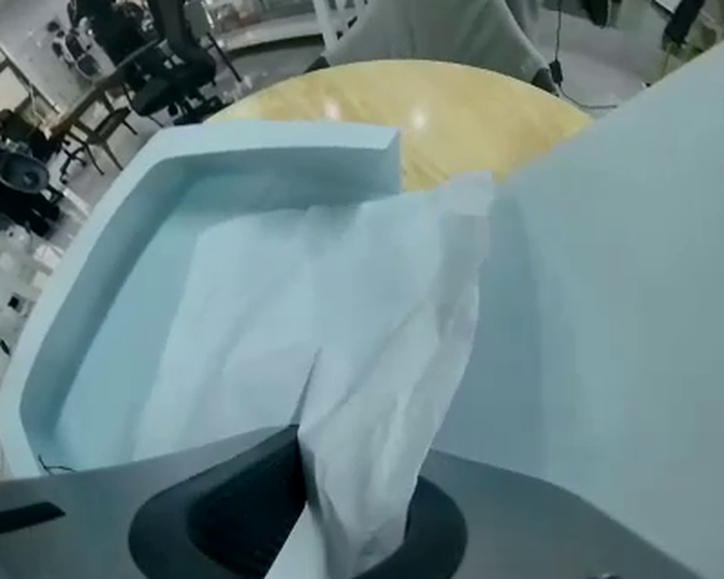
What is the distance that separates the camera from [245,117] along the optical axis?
29.2 cm

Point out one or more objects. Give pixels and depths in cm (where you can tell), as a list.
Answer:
- paper (376, 347)
- tray (100, 313): 16.6 cm

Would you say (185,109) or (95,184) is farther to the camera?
(95,184)

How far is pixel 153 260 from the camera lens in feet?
0.63

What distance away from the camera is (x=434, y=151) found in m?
0.22

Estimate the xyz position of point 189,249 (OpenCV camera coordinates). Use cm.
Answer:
(-14.0, -3.4, 19.7)

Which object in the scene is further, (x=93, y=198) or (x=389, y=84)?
(x=93, y=198)

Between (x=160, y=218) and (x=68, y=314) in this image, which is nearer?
(x=68, y=314)

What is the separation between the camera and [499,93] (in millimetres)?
242

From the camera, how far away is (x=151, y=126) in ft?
6.11

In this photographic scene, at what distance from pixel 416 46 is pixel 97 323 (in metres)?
0.85

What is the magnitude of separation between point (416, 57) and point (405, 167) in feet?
2.10

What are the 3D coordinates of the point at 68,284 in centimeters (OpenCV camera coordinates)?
(-21.2, -0.5, 13.3)

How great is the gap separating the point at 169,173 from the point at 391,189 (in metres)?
0.18

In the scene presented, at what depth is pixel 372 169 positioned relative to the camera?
0.16m

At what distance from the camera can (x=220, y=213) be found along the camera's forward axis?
20.2cm

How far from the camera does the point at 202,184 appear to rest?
0.20 metres

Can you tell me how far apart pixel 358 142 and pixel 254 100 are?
0.887ft
